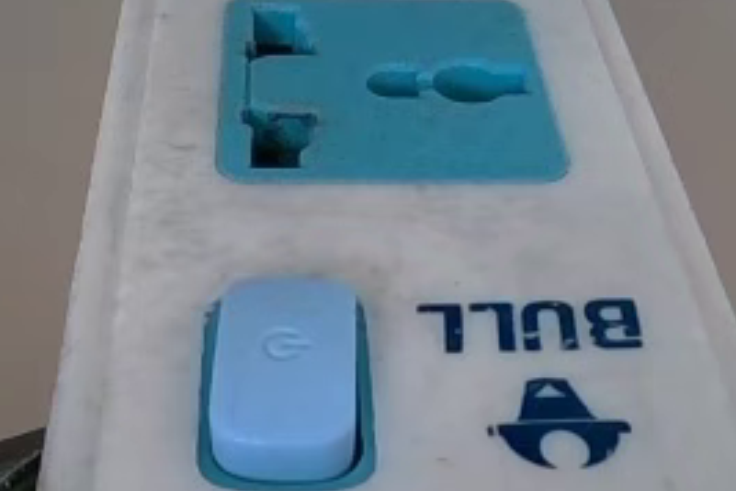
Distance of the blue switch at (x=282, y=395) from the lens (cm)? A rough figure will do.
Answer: 8 cm or so.
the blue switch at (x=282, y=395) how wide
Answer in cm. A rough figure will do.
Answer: Approximately 1 cm.
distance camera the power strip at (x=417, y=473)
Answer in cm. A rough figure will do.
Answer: Approximately 8 cm.
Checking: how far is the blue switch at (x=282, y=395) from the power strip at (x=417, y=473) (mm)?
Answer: Roughly 11 mm.
